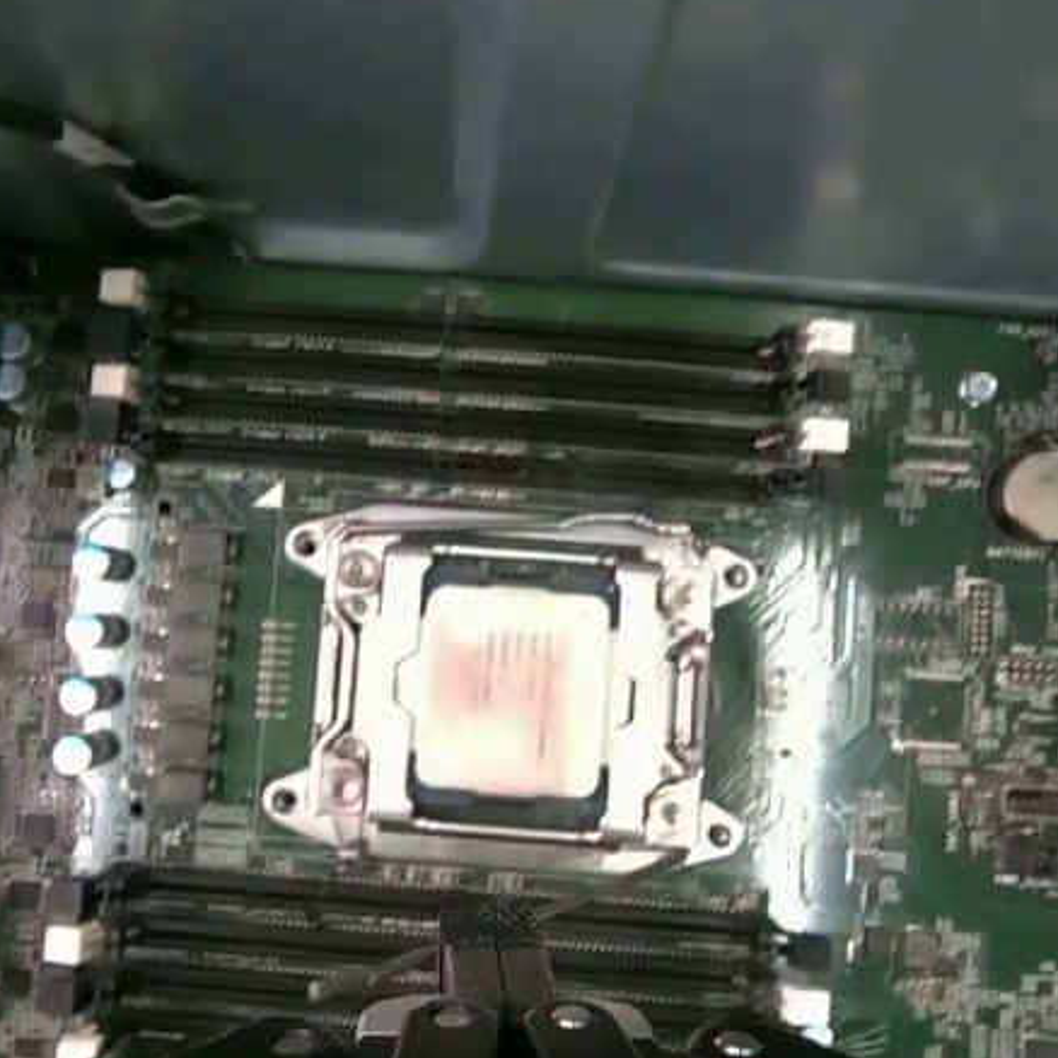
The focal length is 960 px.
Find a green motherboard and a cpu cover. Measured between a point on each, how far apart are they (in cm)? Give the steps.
Green motherboard: pixel (926, 641), depth ≈ 20.9 cm
Cpu cover: pixel (501, 544), depth ≈ 20.8 cm
Difference in the image plane ≈ 9.6 cm
Depth difference = 20.9 - 20.8 = 0.1 cm
Distance = √(difference in the image plane² + depth difference²) = √(9.6² + 0.1²) = 9.6 cm
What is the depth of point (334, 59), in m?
0.145
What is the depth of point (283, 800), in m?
0.208
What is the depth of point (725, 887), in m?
0.206
